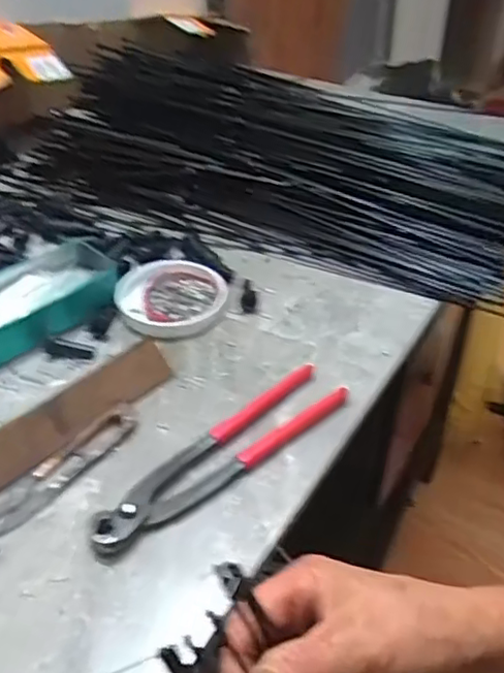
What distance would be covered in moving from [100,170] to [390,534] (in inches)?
36.29

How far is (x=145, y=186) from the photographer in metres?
0.71

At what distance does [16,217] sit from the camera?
2.203 feet

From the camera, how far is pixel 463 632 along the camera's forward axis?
0.31 metres

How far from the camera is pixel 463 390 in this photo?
137.3 centimetres

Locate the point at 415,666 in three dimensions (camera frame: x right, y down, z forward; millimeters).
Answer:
(73, 147, 297)

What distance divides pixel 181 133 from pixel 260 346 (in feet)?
1.04

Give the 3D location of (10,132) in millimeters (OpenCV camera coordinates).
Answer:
(-302, -255, 805)

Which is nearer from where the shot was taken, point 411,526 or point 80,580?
point 80,580

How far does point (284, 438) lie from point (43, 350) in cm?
20.9

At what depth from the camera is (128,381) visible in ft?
1.56

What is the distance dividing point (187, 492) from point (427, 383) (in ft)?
3.11

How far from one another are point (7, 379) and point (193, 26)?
0.73 metres

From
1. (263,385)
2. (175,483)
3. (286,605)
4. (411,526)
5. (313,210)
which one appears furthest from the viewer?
(411,526)

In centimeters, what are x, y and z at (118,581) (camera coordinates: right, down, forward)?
(-7.6, 14.0, 37.8)

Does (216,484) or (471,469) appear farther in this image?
(471,469)

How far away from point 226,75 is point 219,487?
0.52m

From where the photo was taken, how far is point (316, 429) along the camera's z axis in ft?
1.50

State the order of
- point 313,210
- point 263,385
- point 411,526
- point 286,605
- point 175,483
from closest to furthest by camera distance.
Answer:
point 286,605, point 175,483, point 263,385, point 313,210, point 411,526

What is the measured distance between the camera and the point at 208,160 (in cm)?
69.9

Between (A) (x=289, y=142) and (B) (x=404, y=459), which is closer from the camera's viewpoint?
(A) (x=289, y=142)

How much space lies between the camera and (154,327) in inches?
20.99

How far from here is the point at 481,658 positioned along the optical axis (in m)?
0.31
